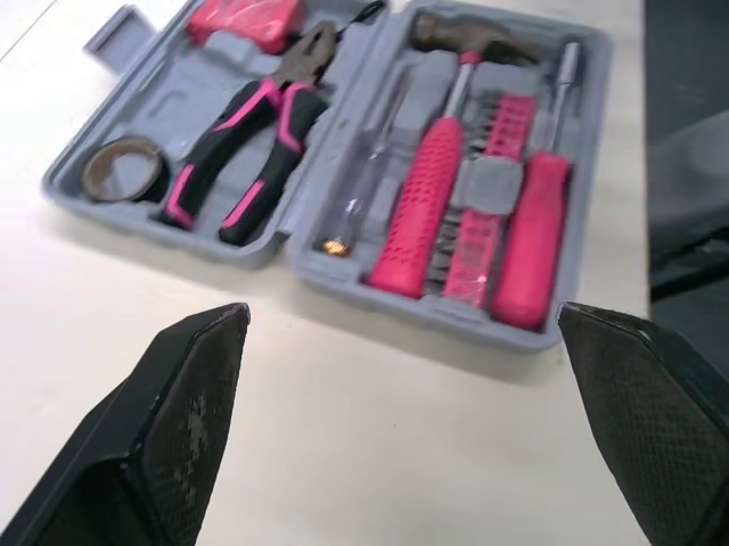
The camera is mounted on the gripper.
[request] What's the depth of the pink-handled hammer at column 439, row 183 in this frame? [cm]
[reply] 20.6
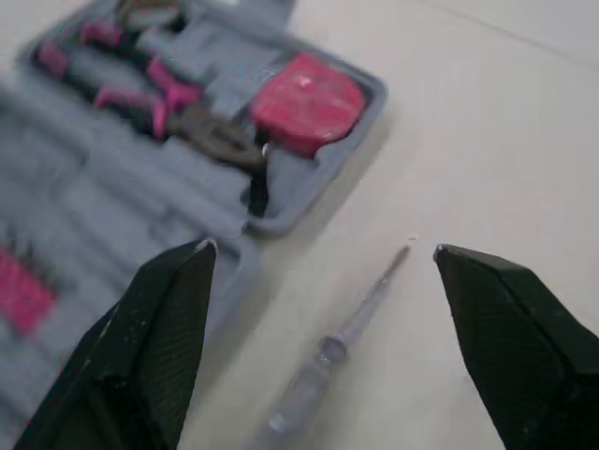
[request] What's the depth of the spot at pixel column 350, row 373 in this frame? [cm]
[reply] 16.7
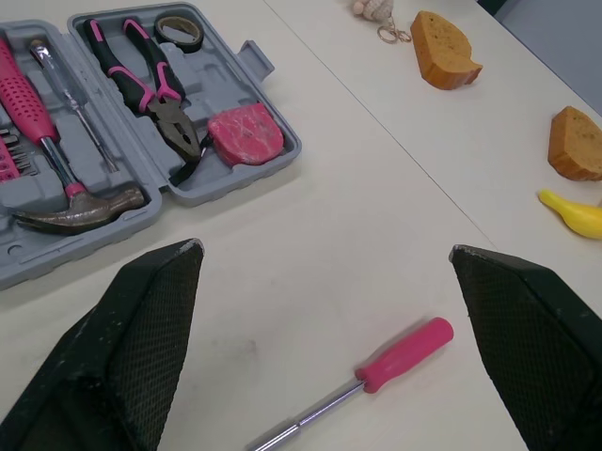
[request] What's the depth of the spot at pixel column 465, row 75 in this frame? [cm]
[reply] 45.5
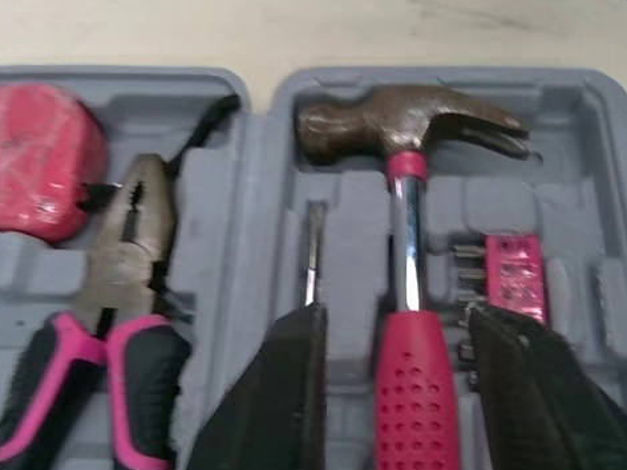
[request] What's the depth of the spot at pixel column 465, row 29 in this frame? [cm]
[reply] 21.5
